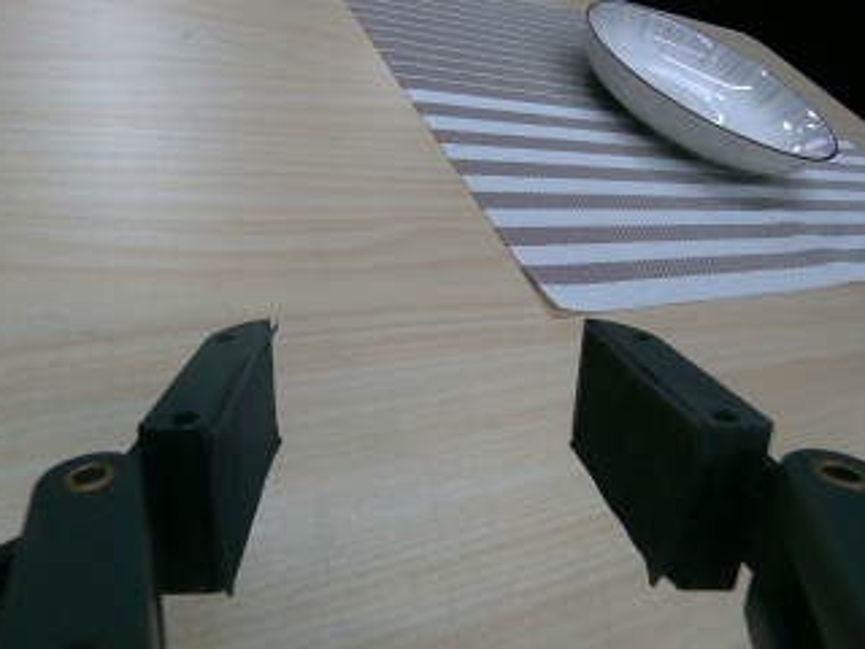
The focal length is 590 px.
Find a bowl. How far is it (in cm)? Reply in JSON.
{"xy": [704, 95], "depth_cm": 43.7}
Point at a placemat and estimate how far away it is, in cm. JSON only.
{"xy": [636, 228], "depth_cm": 28.6}
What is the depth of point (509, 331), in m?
0.209
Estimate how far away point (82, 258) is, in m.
0.169
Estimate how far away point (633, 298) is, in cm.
24.7
